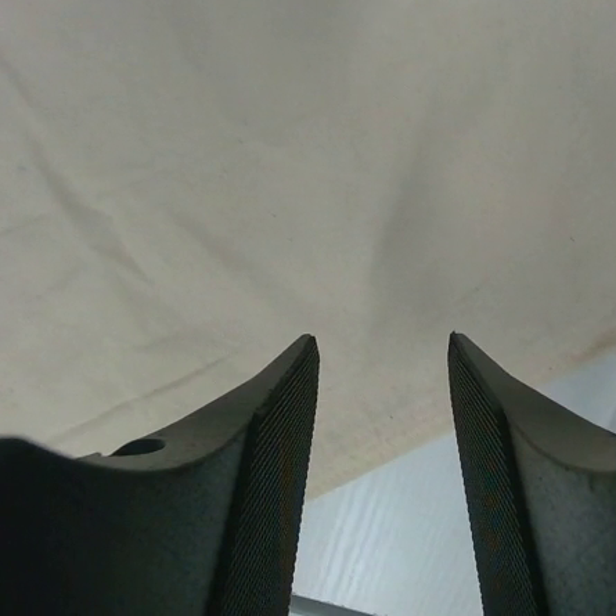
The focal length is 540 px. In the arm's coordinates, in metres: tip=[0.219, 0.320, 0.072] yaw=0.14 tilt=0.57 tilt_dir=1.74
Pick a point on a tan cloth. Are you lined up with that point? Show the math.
Tan cloth: pixel (222, 152)
Going straight down, the gripper lands at: (386, 294)
Error right in the picture ≈ -0.056 m
Error up in the picture ≈ 0.052 m
Picture right, in the arm's axes = (cos(yaw), sin(yaw)) = (cos(0.14), sin(0.14)) = (0.990, 0.140)
Picture up, in the arm's axes = (-sin(yaw), cos(yaw)) = (-0.140, 0.990)
Move = error right × picture right + error up × picture up = -0.056 × (0.990, 0.140) + 0.052 × (-0.140, 0.990) = (-0.063, 0.044) m
New position = tip + move = (0.219, 0.320) + (-0.063, 0.044) = (0.156, 0.364) m
Length of the move = √((-0.063)² + 0.044²) = 0.077 m
Lined up (within 0.02 m)? 0.077 ≥ 0.02, so no
